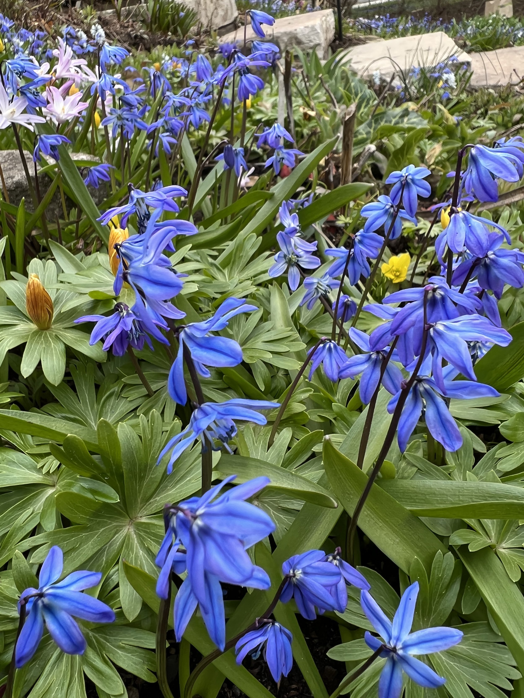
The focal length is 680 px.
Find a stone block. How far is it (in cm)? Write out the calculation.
Location: (404, 54)
Endpoints: (346, 61), (470, 54)
Size in the image = sqrt((470 - 346)^2 + (61 - 54)^2) = 124 px
Real size ≈ 34.0 cm
Distance = focal length * real size / size in the image = 680 * 34.0 / 124 = 186.5 cm
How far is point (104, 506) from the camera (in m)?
0.384
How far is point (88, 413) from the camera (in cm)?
46.7
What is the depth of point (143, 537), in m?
0.383
